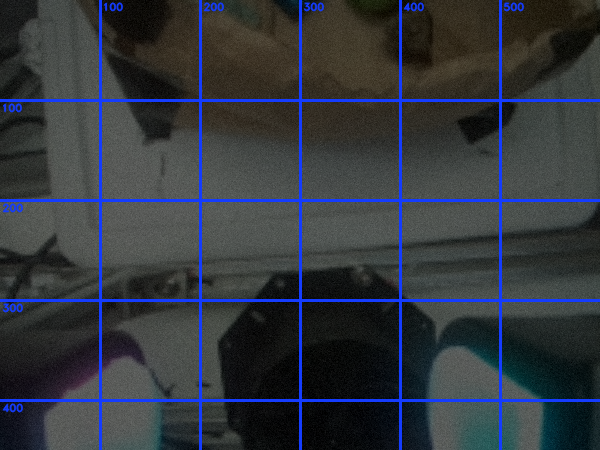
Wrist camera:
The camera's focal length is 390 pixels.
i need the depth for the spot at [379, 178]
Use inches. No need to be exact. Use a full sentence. The photo places the spot at [379, 178] at a depth of 11 inches.
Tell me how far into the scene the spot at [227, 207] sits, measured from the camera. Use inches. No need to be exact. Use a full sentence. Relative to the camera, the spot at [227, 207] sits at a depth of 11 inches.
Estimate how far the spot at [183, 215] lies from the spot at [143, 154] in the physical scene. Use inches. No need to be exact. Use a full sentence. Between the spot at [143, 154] and the spot at [183, 215], the distance is 2 inches.
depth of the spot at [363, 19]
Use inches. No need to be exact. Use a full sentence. The distance from the camera to the spot at [363, 19] is 10 inches.
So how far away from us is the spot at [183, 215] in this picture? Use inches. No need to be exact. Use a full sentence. The spot at [183, 215] appears at a camera distance of 10 inches.
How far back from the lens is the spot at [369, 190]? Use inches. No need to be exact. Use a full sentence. The range from the camera to the spot at [369, 190] is 11 inches.
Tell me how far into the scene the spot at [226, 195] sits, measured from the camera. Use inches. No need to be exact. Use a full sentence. The camera sees the spot at [226, 195] at a depth of 11 inches.
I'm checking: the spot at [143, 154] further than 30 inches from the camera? no
